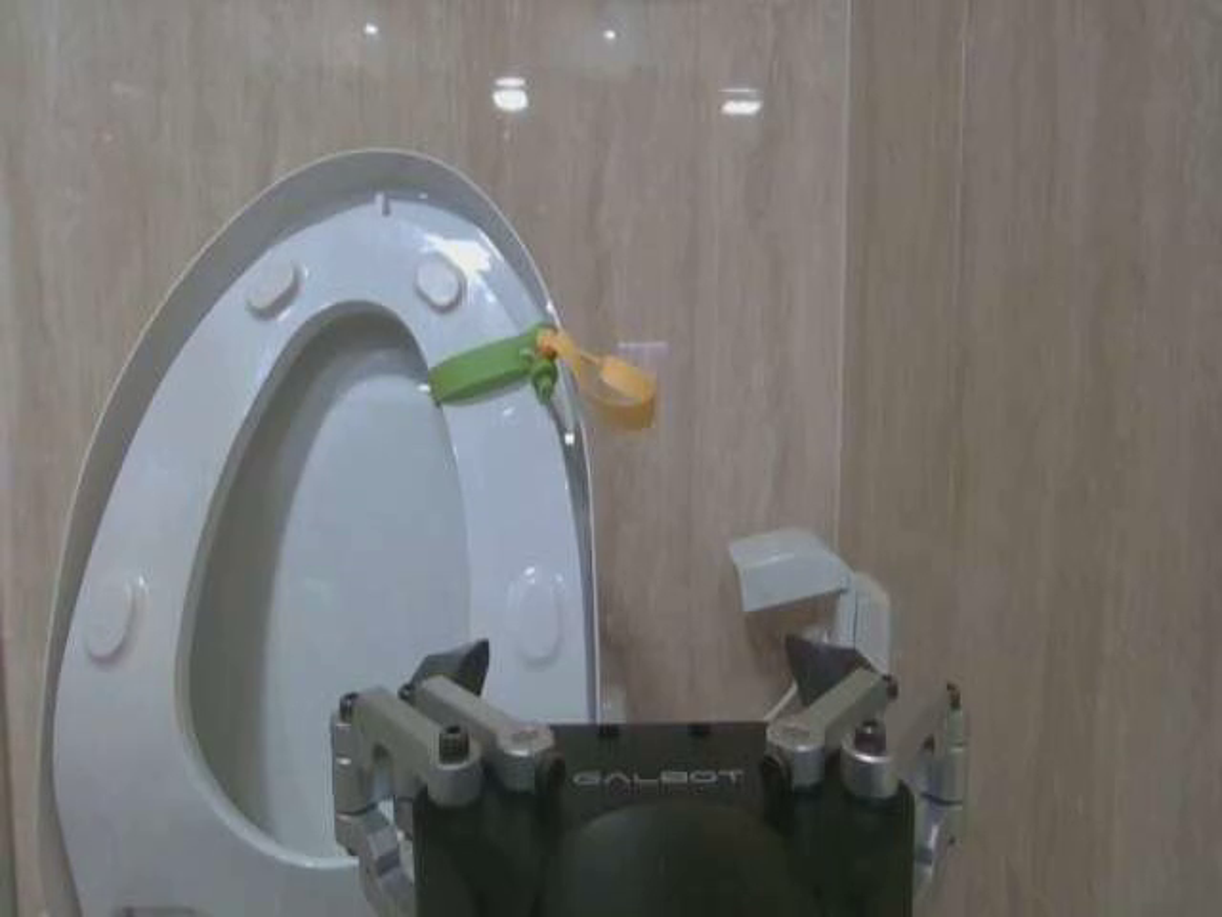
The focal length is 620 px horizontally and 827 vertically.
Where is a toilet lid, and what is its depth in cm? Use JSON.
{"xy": [291, 530], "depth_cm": 49.0}
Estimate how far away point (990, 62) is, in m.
0.48
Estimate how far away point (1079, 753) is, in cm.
37.7
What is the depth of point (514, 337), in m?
0.46
